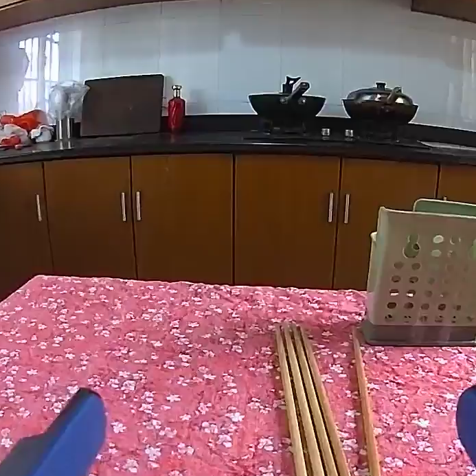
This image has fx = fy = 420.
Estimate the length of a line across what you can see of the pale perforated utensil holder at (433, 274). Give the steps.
Real size: about 15.7 cm
Edges: (426, 346), (443, 200)
Apparent size = sqrt((443 - 426)^2 + (346 - 200)^2) = 147 px
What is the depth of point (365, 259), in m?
1.600
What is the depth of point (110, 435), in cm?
28.1
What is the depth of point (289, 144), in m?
1.438
